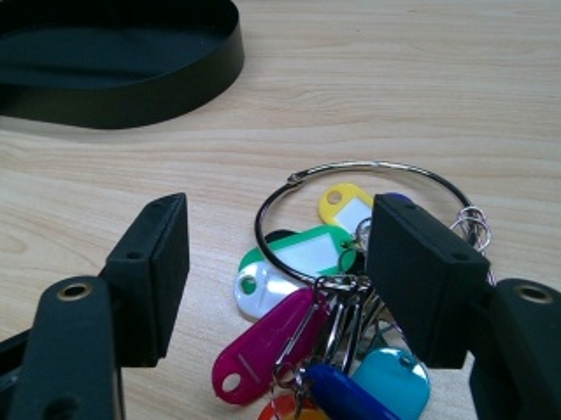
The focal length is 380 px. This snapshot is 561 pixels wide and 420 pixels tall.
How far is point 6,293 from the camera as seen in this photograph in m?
0.158

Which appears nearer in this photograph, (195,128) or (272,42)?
(195,128)

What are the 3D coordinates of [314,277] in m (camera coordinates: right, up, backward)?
(0.012, -0.024, -0.140)

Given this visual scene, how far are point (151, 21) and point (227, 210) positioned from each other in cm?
25.0

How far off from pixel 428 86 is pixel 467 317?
0.202m

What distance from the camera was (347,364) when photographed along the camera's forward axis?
0.118 metres

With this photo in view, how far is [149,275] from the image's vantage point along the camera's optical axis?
71 millimetres

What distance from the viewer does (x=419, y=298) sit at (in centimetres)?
8.0

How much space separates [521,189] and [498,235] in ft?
0.105

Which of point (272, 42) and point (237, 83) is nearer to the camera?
point (237, 83)

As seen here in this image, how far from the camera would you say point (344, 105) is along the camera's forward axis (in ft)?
0.777

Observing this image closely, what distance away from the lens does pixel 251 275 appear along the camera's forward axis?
0.148 meters

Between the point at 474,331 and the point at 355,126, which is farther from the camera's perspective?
the point at 355,126

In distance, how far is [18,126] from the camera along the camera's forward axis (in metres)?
0.249

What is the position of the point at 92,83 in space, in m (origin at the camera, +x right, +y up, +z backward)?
(-0.148, 0.100, -0.286)

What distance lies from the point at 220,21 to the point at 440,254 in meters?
0.297

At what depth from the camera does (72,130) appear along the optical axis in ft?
0.788

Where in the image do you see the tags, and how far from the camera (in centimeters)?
(298,254), 15.1 centimeters
